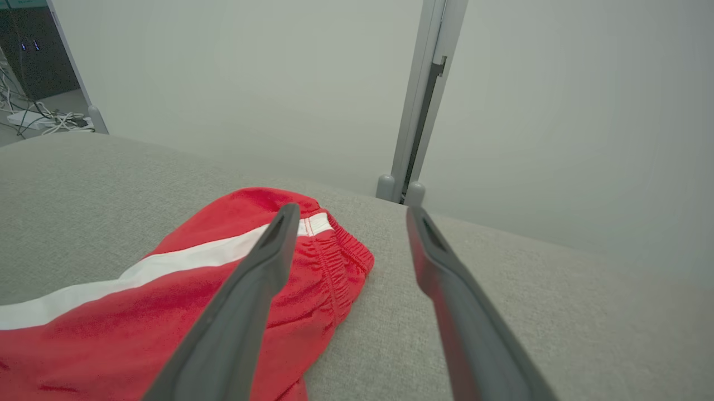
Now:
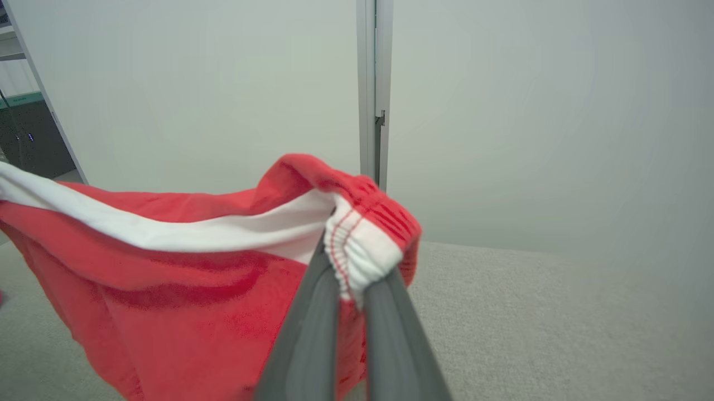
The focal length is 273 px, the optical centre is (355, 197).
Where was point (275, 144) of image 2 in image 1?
[304, 82]
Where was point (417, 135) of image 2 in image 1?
[479, 94]
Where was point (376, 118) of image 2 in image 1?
[433, 65]
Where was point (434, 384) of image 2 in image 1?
on the gripper
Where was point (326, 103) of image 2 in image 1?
[374, 38]
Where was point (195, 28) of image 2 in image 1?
out of view
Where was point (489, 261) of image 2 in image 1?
[564, 263]
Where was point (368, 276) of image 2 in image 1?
moved
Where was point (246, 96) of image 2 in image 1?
[278, 16]
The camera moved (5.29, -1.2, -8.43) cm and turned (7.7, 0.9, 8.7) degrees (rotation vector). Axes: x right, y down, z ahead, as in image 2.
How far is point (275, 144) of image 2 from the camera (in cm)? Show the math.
In image 1: (304, 82)
Lens distortion: small
Corrected for the turn = (304, 82) rotated by (-7.7, -0.9, -8.7) degrees = (288, 131)
Disparity in x = 288 − 275 = 13 px
Pixels from centre = 288 − 355 = -67 px
Depth = (focal length × move right − pixels from centre × move ahead) ÷ disparity = (273 × 5.29 − (-67) × (-8.43)) ÷ 13 = (1444.17 − 564.81) ÷ 13 = 879.36 ÷ 13 = 67.6 cm
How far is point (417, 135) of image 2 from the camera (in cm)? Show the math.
In image 1: (479, 94)
Lens distortion: small
Corrected for the turn = (479, 94) rotated by (-7.7, -0.9, -8.7) degrees = (455, 118)
Disparity in x = 455 − 417 = 38 px
Pixels from centre = 455 − 355 = 100 px
Depth = (focal length × move right − pixels from centre × move ahead) ÷ disparity = (273 × 5.29 − 100 × (-8.43)) ÷ 38 = (1444.17 − (-843)) ÷ 38 = 2287.17 ÷ 38 = 60.2 cm
